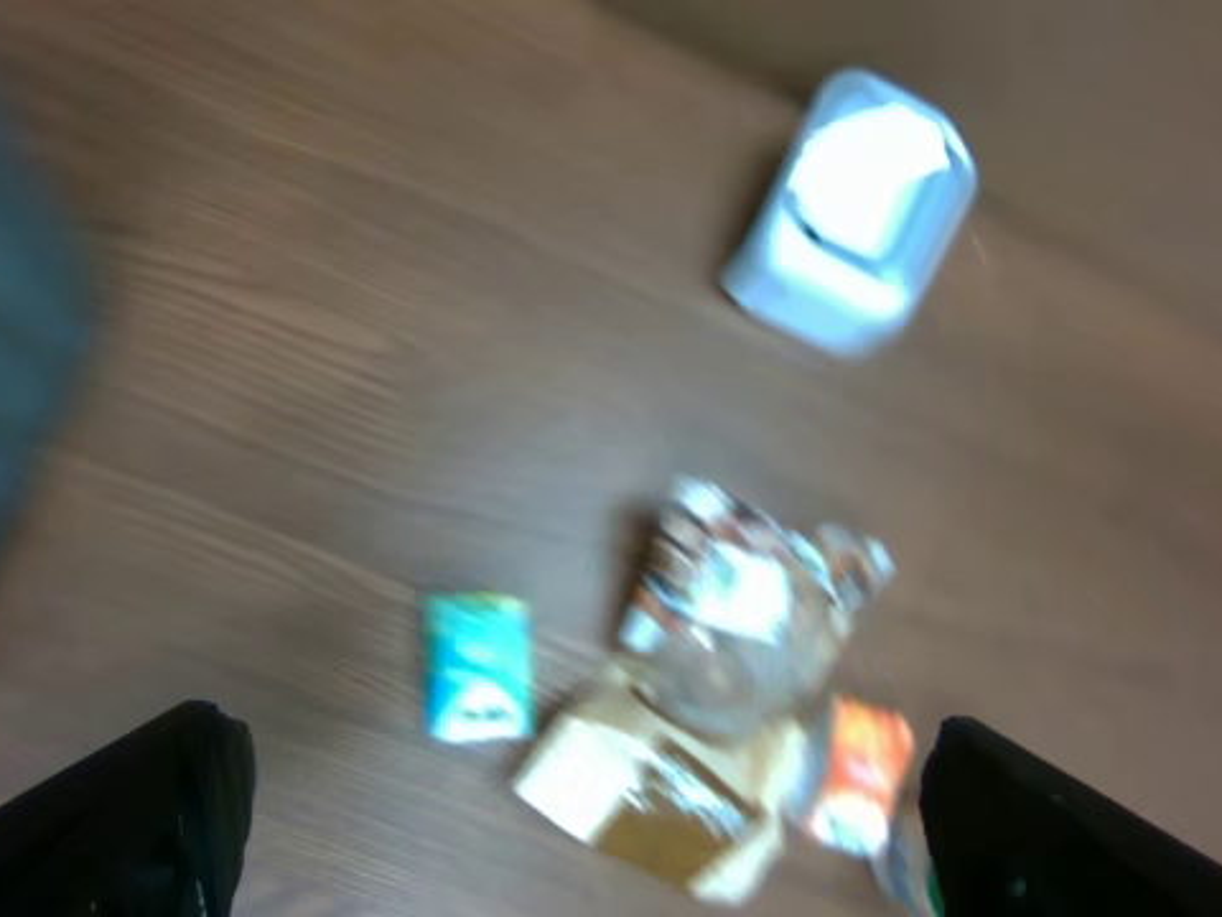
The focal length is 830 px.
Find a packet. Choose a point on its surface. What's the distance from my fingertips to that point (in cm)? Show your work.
Where the fingertips would meet: pixel (573, 754), depth ≈ 9.5 cm
Packet: pixel (479, 704), depth ≈ 42.2 cm
Forward = object depth - fingertip depth = 42.2 - 9.5 = 32.7 cm
Right of the fingertips ≈ -5.1 cm
Down from the fingertips ≈ 9.0 cm
Total distance = √(forward² + right² + down²) = √(32.7² + (-5.1)² + 9.0²) = 34.3 cm
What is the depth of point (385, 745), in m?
0.436
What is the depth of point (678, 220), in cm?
51.4
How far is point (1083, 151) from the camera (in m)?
0.589
